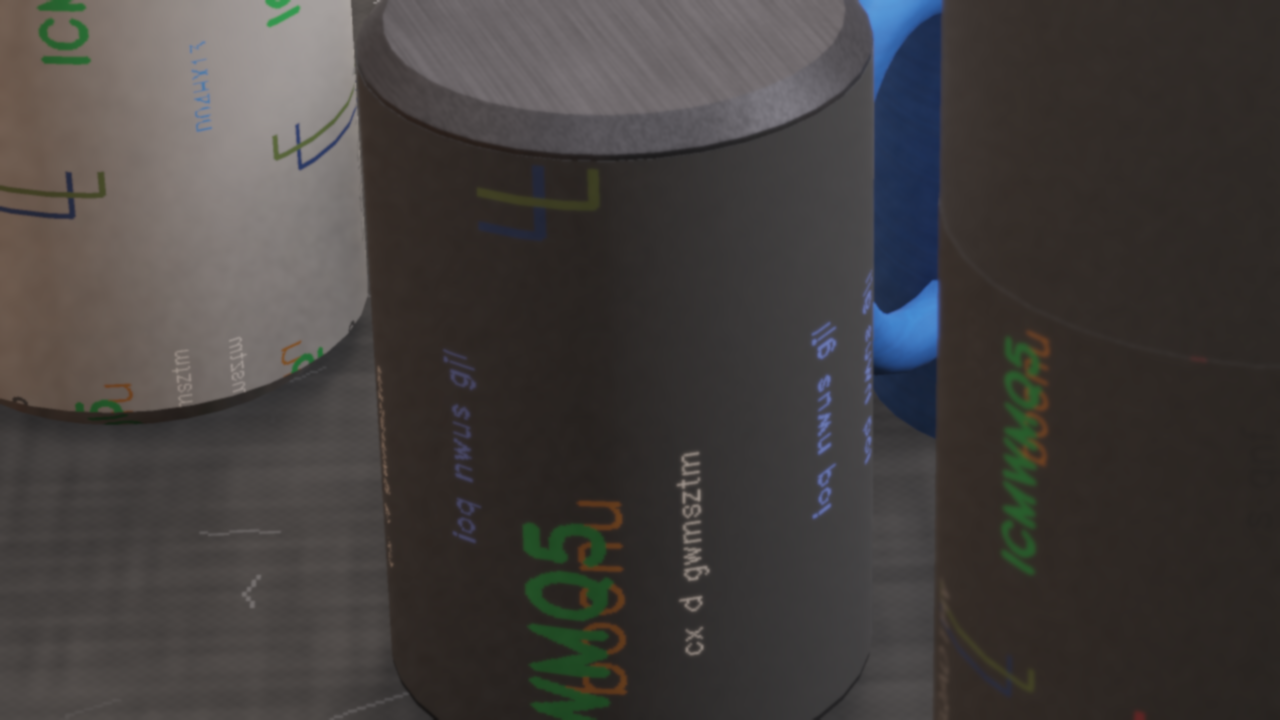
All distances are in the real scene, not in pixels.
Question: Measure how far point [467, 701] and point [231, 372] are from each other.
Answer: about 4.3 inches

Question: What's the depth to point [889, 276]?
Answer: about 29.5 inches

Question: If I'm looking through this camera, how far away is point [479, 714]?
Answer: about 26.3 inches

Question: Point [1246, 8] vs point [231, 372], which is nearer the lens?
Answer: point [1246, 8]

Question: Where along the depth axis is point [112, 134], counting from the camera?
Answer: about 28.7 inches

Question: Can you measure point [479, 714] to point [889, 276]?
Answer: about 4.9 inches

